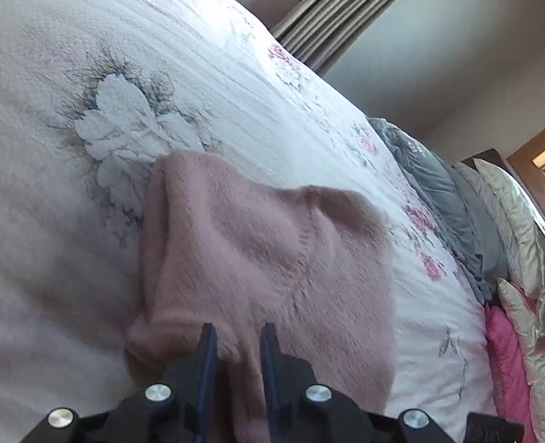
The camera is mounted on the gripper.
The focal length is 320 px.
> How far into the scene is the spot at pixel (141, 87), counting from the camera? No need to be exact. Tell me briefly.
Close to 27 cm.
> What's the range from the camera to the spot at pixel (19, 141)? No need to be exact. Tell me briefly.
15 cm from the camera.
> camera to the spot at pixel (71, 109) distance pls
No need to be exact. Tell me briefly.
It's about 20 cm away.
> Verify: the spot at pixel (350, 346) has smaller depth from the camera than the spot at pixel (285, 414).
No
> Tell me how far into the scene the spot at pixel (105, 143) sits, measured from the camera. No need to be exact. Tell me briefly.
Roughly 21 cm from the viewpoint.
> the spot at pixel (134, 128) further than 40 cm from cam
No
